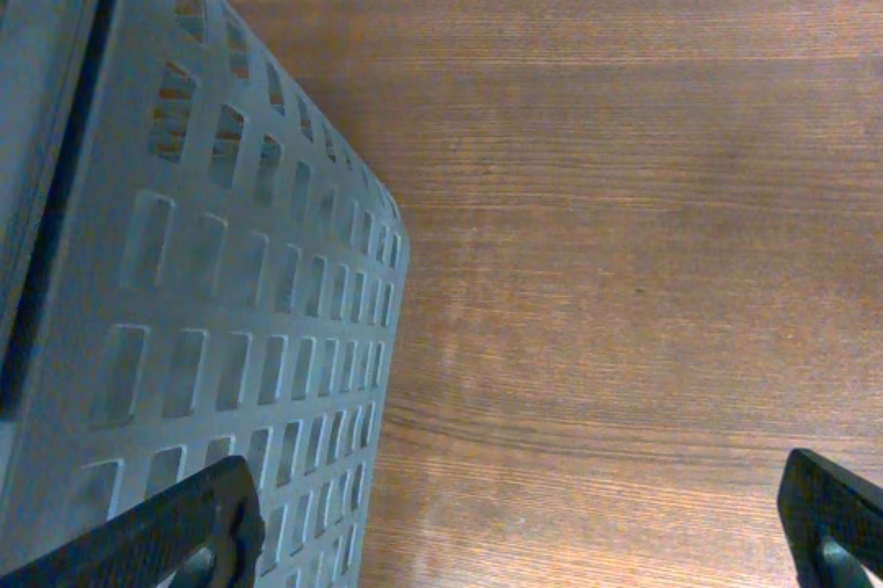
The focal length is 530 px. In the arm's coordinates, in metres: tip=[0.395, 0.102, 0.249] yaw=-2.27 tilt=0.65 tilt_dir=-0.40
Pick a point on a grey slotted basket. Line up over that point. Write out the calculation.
Grey slotted basket: pixel (210, 356)
Where the gripper would land: (605, 410)
Gap right in the image ≈ -0.116 m
Gap up in the image ≈ 0.024 m
Image right, in the arm's axes = (cos(yaw), sin(yaw)) = (cos(-2.27), sin(-2.27)) = (-0.644, -0.765)
Image up, in the arm's axes = (-sin(yaw), cos(yaw)) = (0.765, -0.644)
Move = gap right × image right + gap up × image up = -0.116 × (-0.644, -0.765) + 0.024 × (0.765, -0.644) = (0.093, 0.073) m
Goal = tip + move = (0.395, 0.102) + (0.093, 0.073) = (0.488, 0.175) m
Length of the move = √(0.093² + 0.073²) = 0.118 m
Lined up to begin with (within 0.02 m)? 0.118 ≥ 0.02, so no
